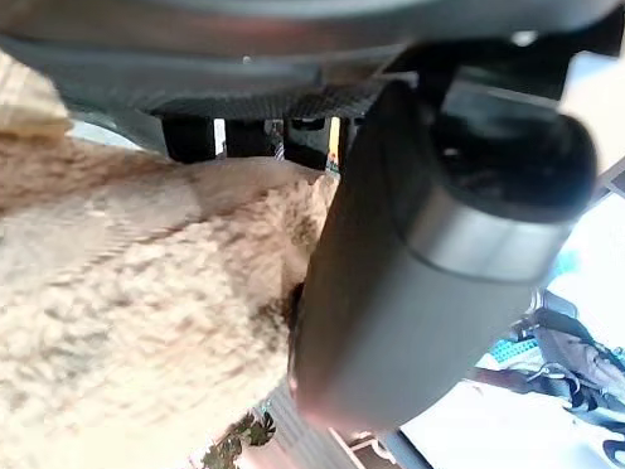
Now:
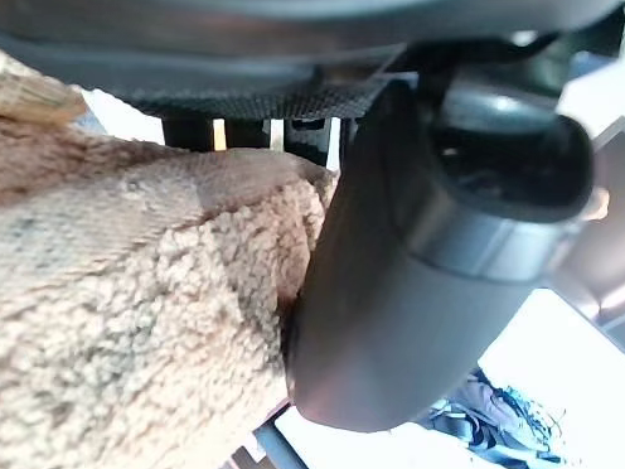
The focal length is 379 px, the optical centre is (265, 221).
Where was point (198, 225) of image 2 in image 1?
moved
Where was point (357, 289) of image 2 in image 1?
on the gripper
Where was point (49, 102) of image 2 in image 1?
moved
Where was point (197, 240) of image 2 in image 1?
moved
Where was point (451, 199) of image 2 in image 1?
on the gripper
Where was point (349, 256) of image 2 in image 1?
on the gripper
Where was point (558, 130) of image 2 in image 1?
on the gripper
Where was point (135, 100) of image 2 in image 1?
on the gripper
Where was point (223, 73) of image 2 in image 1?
on the gripper
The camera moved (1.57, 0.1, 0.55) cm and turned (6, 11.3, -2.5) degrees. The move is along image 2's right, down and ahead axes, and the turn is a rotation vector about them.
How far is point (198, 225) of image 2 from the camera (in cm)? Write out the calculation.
In image 1: it moved, so can't triangulate
Depth by eye: about 7.4 cm
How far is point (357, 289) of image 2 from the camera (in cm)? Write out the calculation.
In image 1: it moves with the camera, so can't triangulate
Depth by eye: about 6.9 cm
